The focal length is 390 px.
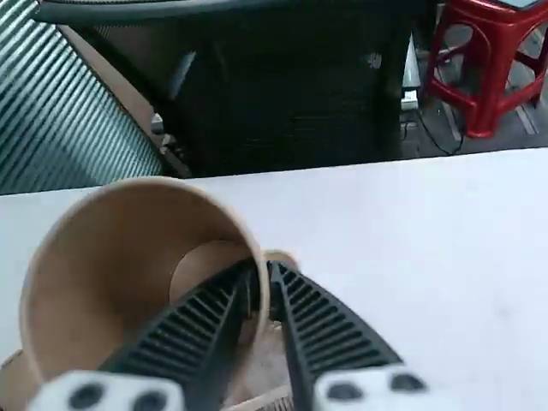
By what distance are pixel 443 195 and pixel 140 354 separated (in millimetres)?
378

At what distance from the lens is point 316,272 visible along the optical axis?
15.26 inches

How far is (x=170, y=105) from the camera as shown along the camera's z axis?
56.4cm

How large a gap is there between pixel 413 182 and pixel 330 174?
9.1 cm

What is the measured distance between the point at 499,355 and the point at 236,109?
1.370ft

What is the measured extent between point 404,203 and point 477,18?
27.97 inches

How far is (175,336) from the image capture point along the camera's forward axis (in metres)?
0.09

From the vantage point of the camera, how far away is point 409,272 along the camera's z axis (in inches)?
14.38

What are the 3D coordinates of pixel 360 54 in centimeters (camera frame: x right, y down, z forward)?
(10.5, -17.0, 45.3)

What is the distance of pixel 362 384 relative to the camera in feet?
0.24

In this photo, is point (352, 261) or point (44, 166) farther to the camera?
point (44, 166)

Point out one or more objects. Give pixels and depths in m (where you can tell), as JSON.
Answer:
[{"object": "red plastic stool", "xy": [487, 51]}, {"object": "black mesh chair", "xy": [282, 94]}, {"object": "teal ribbed panel", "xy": [60, 104], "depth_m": 0.847}, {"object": "paper cup", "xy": [103, 257]}]

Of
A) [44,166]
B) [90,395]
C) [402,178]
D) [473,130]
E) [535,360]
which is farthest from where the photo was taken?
[473,130]

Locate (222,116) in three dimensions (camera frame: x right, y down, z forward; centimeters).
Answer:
(-6.9, -12.3, 56.5)

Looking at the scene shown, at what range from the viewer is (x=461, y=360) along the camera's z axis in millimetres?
317

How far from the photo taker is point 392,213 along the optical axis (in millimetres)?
403

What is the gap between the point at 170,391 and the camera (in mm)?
73

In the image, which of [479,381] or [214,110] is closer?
[479,381]
